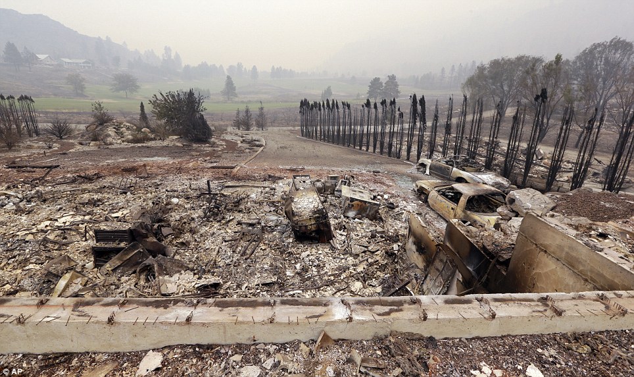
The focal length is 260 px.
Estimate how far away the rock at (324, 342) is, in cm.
265.2
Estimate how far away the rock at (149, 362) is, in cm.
246.9
